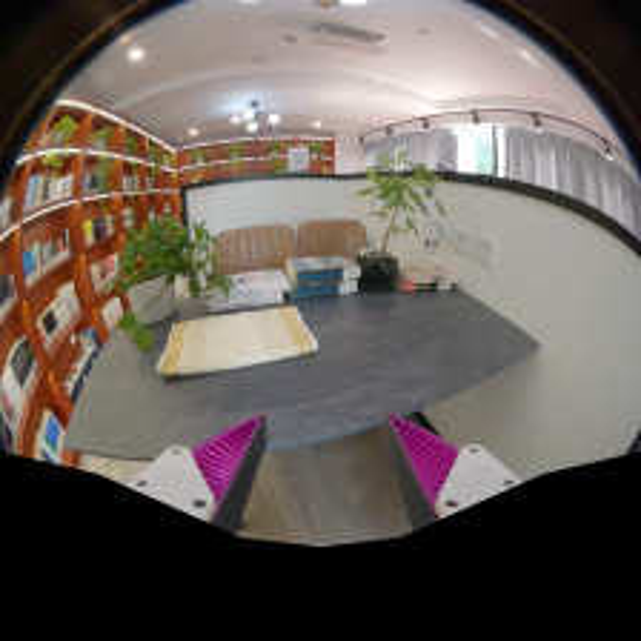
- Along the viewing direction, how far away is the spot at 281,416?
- about 37.0cm
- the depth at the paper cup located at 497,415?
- not found
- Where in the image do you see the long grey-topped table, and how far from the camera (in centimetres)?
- 387,367, 47.5cm
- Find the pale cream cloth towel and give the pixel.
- 238,341
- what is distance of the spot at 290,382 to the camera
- about 44.1cm
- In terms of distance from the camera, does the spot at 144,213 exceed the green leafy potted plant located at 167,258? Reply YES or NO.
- YES
